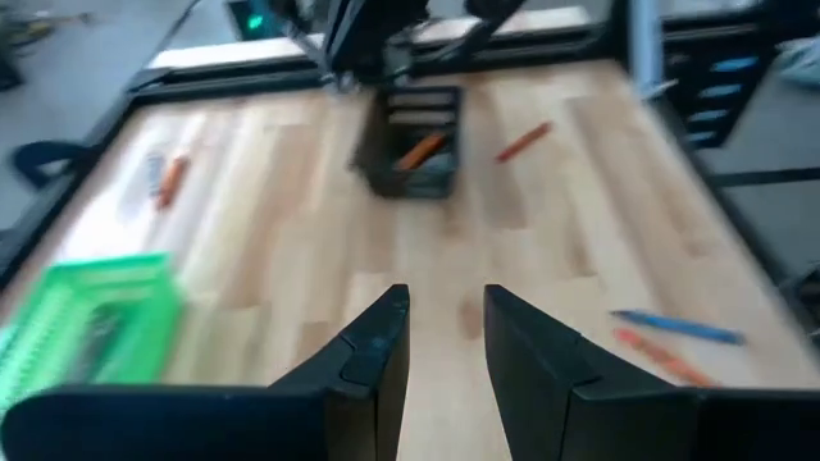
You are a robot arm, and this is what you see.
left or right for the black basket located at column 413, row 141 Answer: left
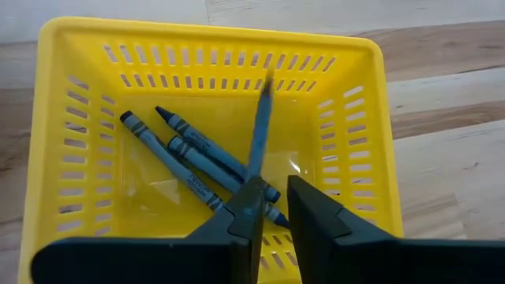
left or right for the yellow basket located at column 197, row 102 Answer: left
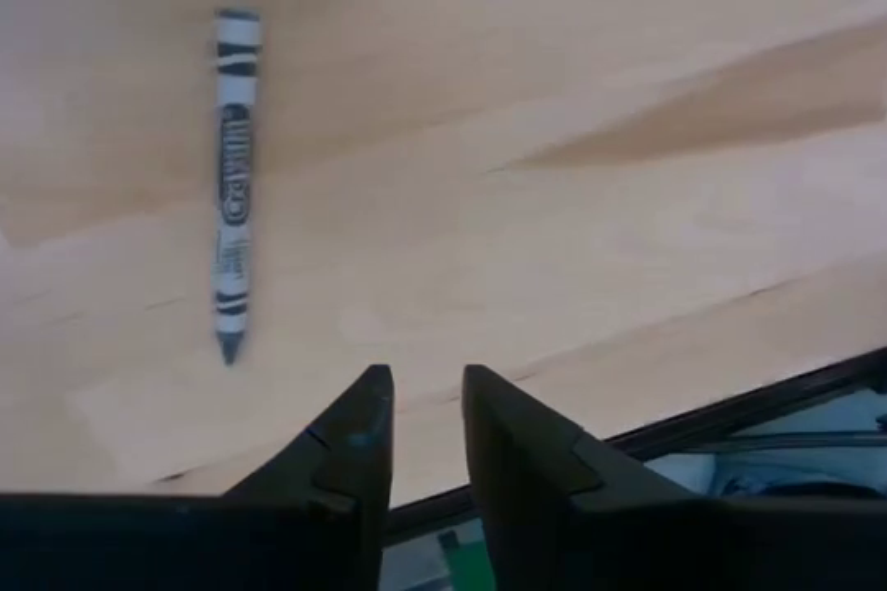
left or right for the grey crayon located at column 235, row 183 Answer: left
